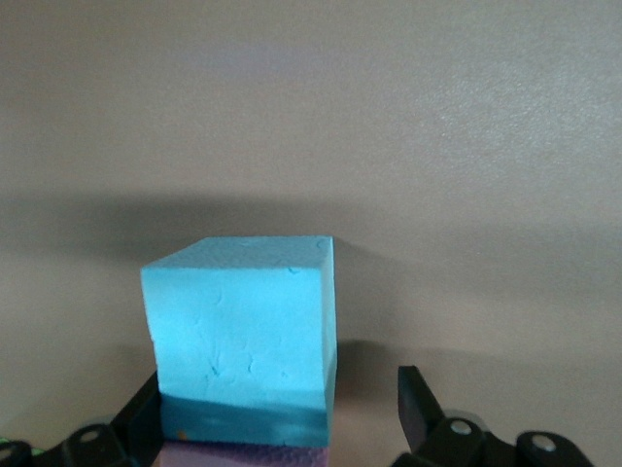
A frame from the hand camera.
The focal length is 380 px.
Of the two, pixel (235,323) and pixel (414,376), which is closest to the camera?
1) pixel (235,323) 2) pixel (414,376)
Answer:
1) pixel (235,323)
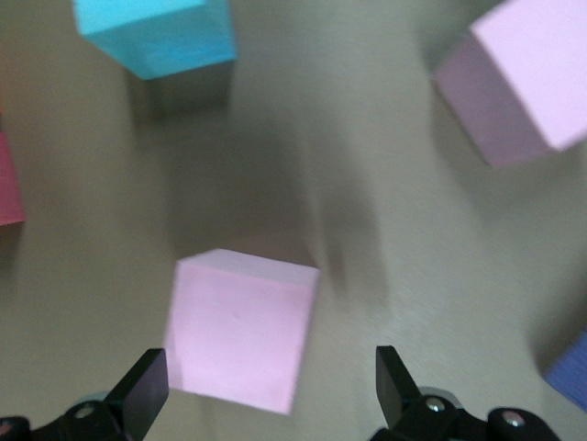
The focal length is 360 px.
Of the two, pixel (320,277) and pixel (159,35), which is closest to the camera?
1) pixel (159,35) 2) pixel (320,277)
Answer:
1) pixel (159,35)
